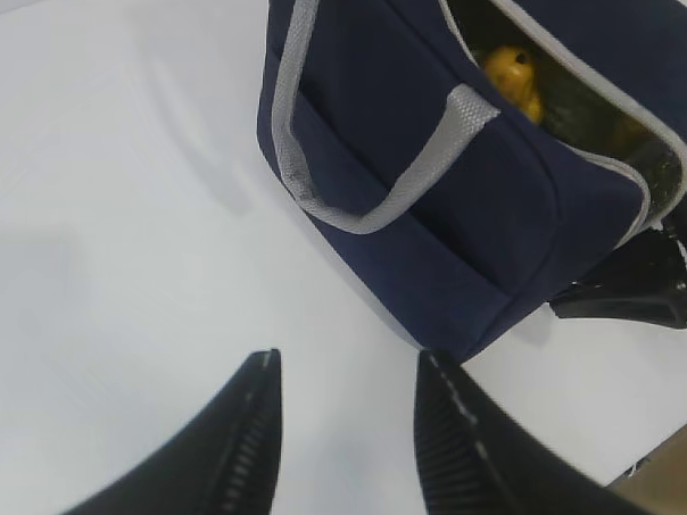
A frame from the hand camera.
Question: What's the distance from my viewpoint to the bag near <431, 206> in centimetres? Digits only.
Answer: 28.4

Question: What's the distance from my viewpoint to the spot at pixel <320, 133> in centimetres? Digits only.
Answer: 32.0

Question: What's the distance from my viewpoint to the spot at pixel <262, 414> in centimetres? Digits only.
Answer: 9.4

